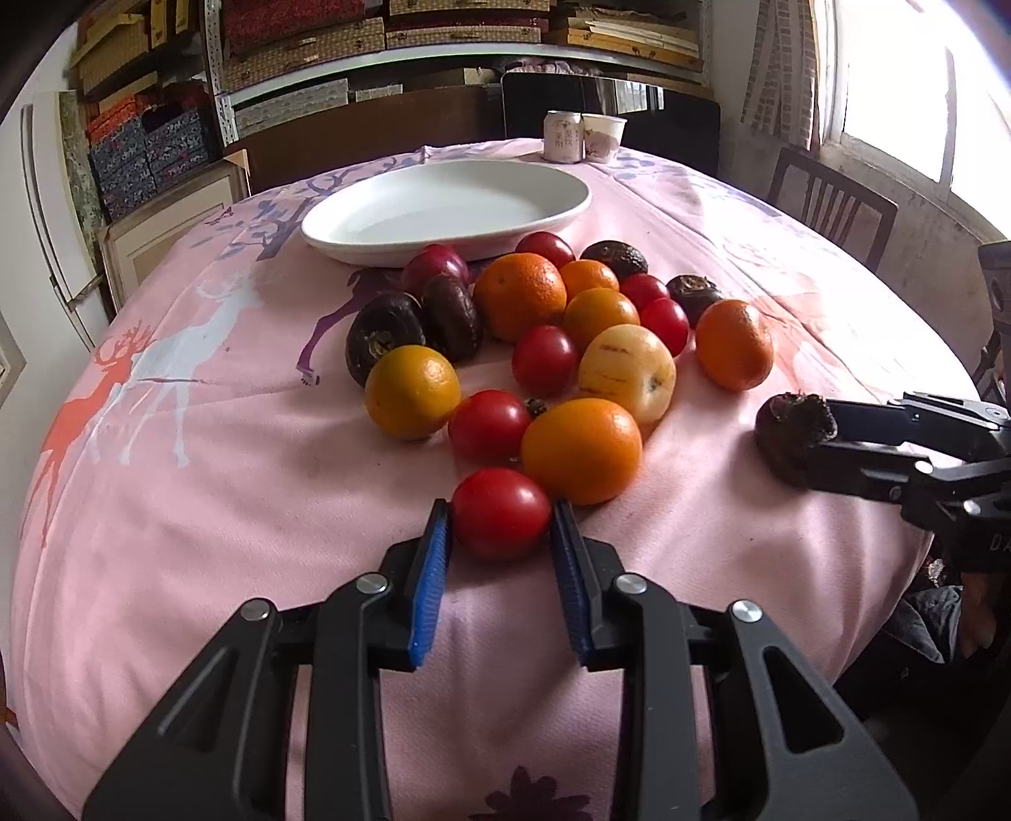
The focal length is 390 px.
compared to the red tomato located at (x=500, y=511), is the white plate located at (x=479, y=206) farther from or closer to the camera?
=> Farther.
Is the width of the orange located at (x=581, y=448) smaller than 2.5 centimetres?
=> Nope.
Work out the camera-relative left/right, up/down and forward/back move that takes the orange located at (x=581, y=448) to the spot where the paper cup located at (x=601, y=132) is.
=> Right by 13.9 centimetres, then up by 46.8 centimetres, then forward by 37.2 centimetres.
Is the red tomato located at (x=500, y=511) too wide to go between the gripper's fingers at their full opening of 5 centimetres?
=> Nope.
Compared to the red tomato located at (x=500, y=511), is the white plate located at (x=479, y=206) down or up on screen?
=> Up.
